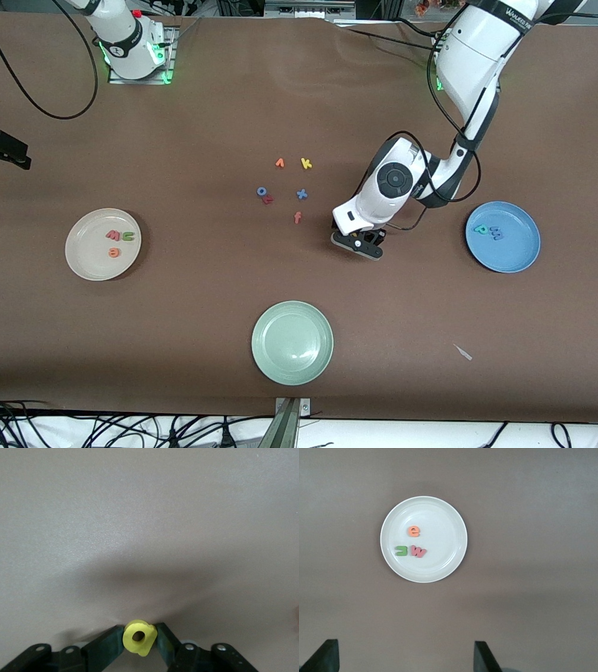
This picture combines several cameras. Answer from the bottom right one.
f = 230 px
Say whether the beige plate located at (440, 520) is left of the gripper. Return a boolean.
false
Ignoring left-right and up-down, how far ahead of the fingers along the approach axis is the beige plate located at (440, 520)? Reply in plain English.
Ignoring sideways offset, the beige plate located at (440, 520) is ahead of the fingertips along the approach axis by 0.385 meters.
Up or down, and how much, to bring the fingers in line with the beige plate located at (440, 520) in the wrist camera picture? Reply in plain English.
The up/down offset of the beige plate located at (440, 520) from the tool axis, in the gripper's own frame, is 0.114 meters up.
